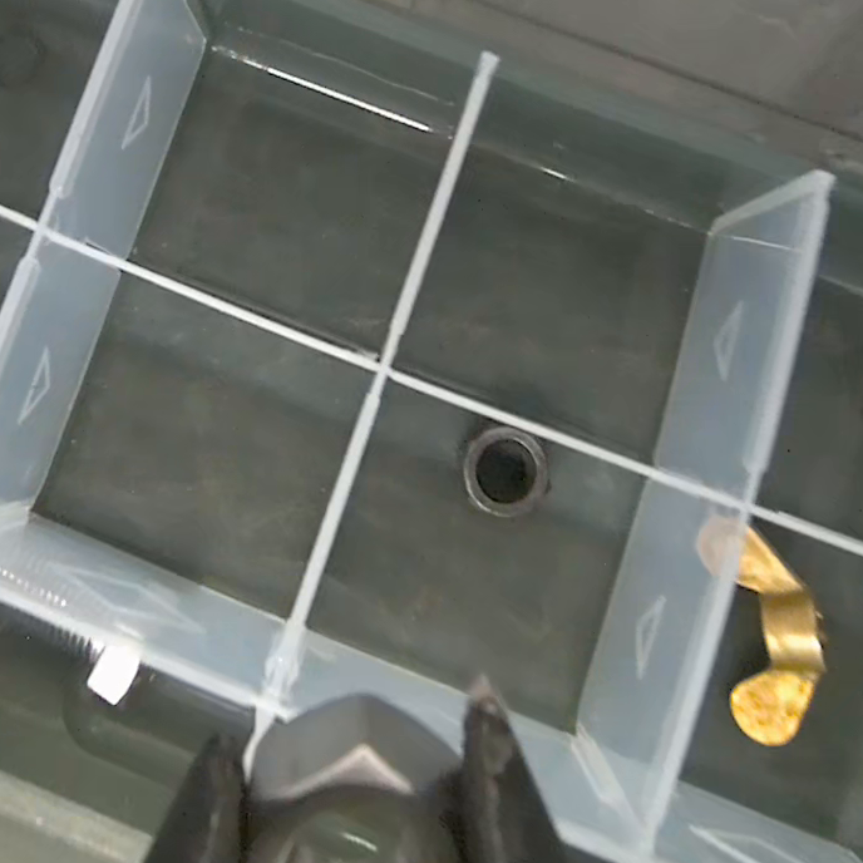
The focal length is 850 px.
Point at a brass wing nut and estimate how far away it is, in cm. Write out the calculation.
Location: (768, 710)
Endpoints: (775, 746), (782, 563)
Span in the image = √((782 − 775)² + (746 − 563)²) = 183 px
True span ≈ 4.1 cm
Distance from the camera = focal length × true span / span in the image = 850 × 4.1 / 183 = 19.0 cm
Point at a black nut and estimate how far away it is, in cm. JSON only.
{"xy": [504, 471], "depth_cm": 21.1}
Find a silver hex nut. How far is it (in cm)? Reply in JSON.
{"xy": [345, 857], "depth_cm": 8.3}
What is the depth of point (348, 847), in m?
0.08
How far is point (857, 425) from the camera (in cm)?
21.2
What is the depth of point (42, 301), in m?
0.18
